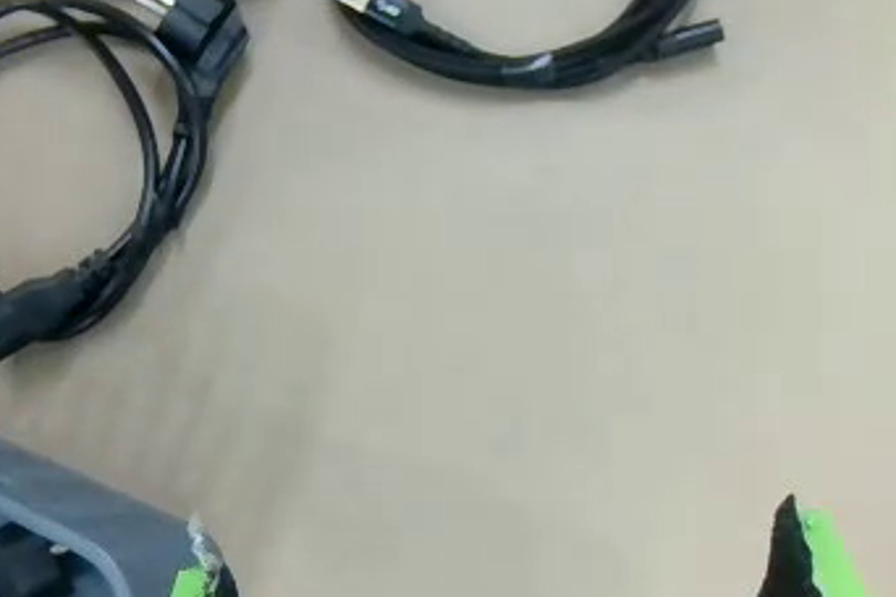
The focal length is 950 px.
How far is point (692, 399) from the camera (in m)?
0.355
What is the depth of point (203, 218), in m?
0.390
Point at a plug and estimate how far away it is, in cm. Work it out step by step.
Position in the image: (200, 24)
Endpoints: (169, 43), (232, 0)
Apparent span = √((232 - 169)² + (43 - 0)²) = 76 px
Physical span ≈ 3.1 cm
Distance from the camera = focal length × physical span / apparent span = 950 × 3.1 / 76 = 38.8 cm
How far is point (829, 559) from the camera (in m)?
0.118
